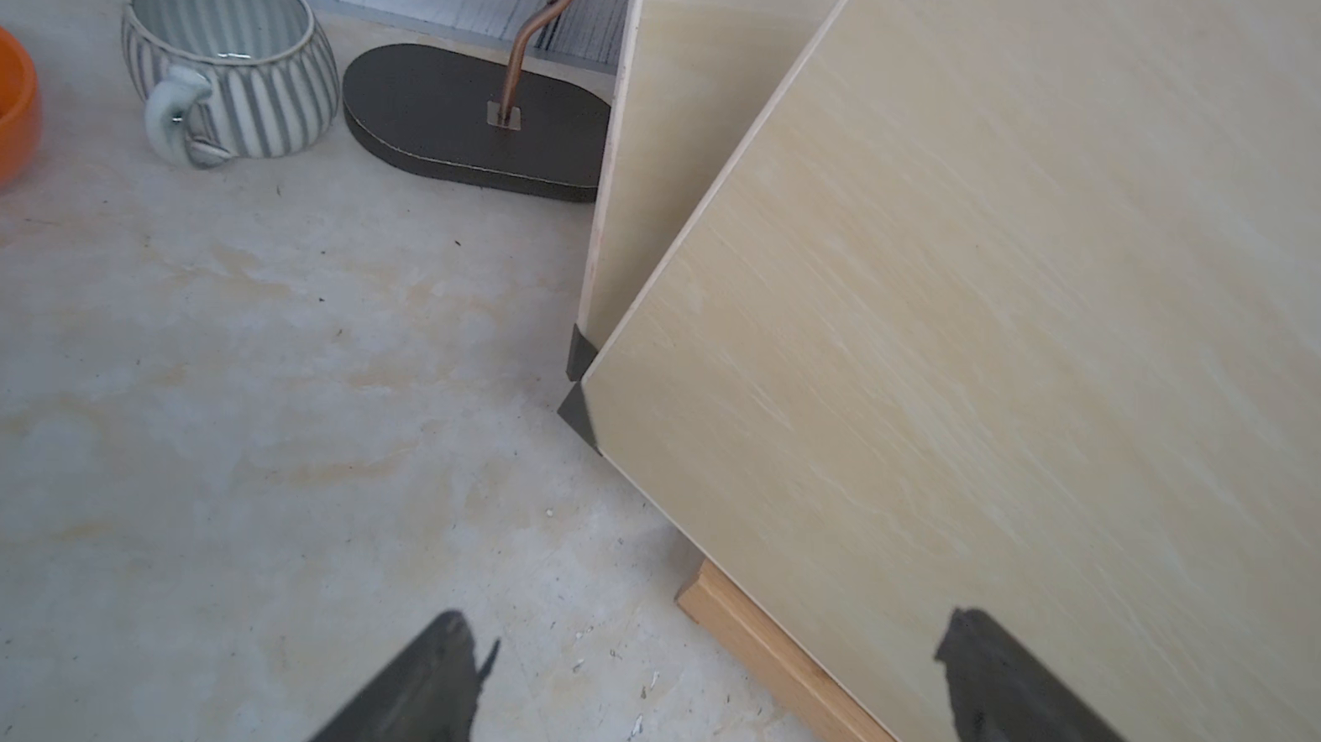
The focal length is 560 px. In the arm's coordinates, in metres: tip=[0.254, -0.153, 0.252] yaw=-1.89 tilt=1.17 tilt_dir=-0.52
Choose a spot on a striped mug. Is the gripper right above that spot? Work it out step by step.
Striped mug: at (215, 4)
Spot straight below the gripper: (485, 720)
Error right in the image: about -0.235 m
Error up in the image: about 0.323 m
Image right, in the arm's axes = (cos(yaw), sin(yaw)) = (cos(-1.89), sin(-1.89)) = (-0.314, -0.949)
Image up, in the arm's axes = (-sin(yaw), cos(yaw)) = (0.949, -0.314)
Move = error right * image right + error up * image up = -0.235 * (-0.314, -0.949) + 0.323 * (0.949, -0.314) = (0.380, 0.122) m
New position = tip + move = (0.254, -0.153) + (0.380, 0.122) = (0.634, -0.031) m
Distance to move = sqrt(0.380^2 + 0.122^2) = 0.399 m
Lined up (within 0.02 m)? 0.399 >= 0.02, so no
